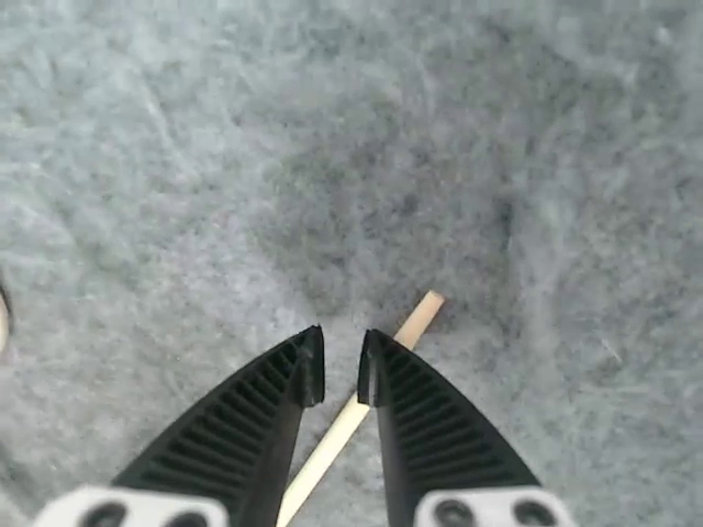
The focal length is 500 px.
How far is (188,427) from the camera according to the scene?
0.093 metres

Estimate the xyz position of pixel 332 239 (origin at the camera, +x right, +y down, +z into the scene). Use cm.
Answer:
(-0.3, -0.4, 12.4)

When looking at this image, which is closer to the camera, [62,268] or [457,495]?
[457,495]

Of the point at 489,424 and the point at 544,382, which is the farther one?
the point at 544,382

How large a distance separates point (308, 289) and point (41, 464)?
10.9cm

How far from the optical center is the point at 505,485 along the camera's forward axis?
0.081m

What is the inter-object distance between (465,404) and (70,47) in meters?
0.124

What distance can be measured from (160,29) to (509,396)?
0.122 m

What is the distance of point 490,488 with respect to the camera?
81 mm

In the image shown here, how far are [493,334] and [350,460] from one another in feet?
0.178

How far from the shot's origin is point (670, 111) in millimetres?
102

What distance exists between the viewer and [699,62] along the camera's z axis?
0.098 metres

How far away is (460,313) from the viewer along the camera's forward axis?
0.122m

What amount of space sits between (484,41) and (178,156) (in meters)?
0.077

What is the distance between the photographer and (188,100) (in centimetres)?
12.2

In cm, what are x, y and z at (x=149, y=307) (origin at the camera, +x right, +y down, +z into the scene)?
(-5.4, 1.4, 13.9)

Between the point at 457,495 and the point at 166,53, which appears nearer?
the point at 457,495

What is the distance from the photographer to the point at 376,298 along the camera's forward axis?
0.413 feet

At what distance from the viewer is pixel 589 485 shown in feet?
0.415

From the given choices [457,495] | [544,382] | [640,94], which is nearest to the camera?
[457,495]

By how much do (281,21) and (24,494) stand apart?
167 millimetres

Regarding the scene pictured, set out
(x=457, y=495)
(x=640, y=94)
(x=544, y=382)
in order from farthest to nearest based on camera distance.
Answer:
(x=544, y=382), (x=640, y=94), (x=457, y=495)

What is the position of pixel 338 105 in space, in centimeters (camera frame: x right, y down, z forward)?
(-0.2, -3.5, 11.5)
